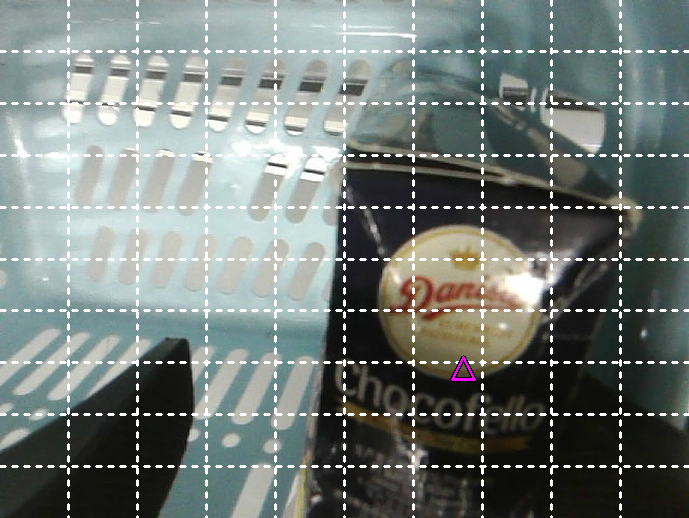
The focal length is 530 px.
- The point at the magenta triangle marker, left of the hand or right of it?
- Pretty sure it's right.
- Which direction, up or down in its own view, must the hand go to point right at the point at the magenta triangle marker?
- Up, toward the point at the magenta triangle marker.
